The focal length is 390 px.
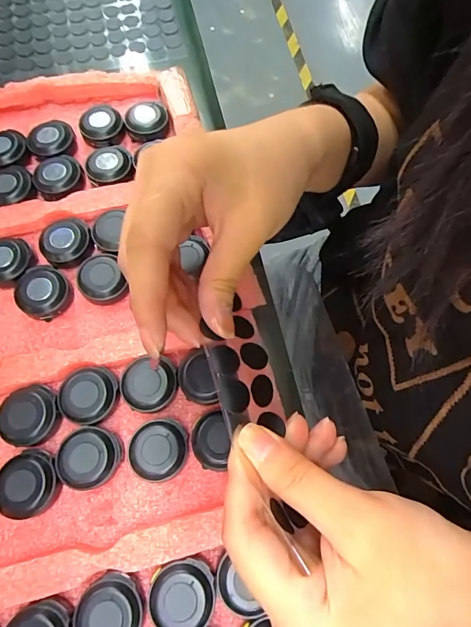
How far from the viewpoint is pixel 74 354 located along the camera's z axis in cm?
20.6

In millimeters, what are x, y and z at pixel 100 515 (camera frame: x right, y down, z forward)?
(-66, 99, 190)

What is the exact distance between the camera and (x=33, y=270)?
0.728ft

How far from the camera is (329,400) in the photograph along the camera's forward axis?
269mm

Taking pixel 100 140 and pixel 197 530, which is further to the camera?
pixel 100 140

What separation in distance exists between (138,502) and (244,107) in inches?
52.81

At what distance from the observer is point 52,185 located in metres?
0.241

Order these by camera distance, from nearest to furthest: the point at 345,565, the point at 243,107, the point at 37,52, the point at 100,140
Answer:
the point at 345,565 < the point at 100,140 < the point at 37,52 < the point at 243,107

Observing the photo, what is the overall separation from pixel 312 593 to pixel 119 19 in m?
0.414

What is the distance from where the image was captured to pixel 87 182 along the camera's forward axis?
25.3cm

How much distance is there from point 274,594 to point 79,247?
19.6 cm

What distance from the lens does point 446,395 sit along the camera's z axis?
165 mm

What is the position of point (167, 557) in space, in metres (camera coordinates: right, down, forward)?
(-0.031, 0.111, 0.177)

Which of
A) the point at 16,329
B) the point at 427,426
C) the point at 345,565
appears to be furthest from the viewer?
the point at 16,329

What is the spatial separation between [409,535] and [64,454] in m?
0.153

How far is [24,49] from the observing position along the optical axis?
12.40 inches

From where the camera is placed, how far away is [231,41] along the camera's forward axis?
1.393 meters

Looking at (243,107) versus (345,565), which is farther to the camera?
(243,107)

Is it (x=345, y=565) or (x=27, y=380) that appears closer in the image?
(x=345, y=565)

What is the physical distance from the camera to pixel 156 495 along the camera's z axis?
19.3 centimetres

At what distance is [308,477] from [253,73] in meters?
1.523

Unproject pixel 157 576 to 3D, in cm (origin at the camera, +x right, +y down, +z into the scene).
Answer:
(-3.5, 11.9, 17.4)

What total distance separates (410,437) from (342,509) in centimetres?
7.8
